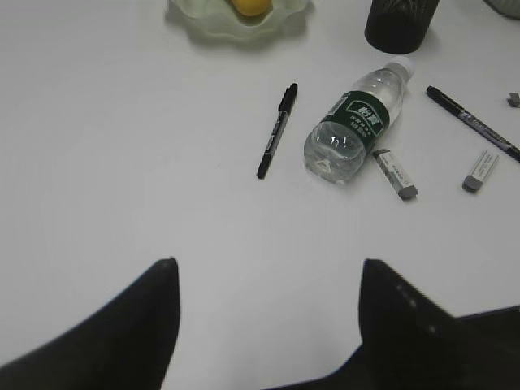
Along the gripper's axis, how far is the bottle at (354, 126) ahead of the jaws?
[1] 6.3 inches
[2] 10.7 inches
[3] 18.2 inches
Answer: 2
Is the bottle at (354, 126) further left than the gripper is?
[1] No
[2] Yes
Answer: 1
